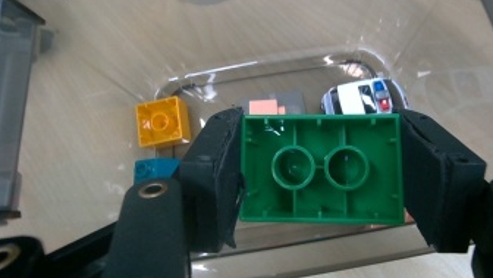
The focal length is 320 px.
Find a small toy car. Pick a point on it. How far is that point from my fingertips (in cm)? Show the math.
Where the fingertips would meet: at (314, 134), depth ≈ 11.2 cm
Small toy car: at (373, 96), depth ≈ 21.2 cm
Ahead = object depth - fingertip depth = 21.2 - 11.2 = 10.0 cm
Right of the fingertips ≈ 4.7 cm
Down from the fingertips ≈ -1.8 cm
Straight-line distance = √(ahead² + right² + down²) = √(10.0² + 4.7² + (-1.8)²) = 11.2 cm
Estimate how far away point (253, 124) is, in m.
0.093
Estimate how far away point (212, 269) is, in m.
0.100
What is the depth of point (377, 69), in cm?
26.4
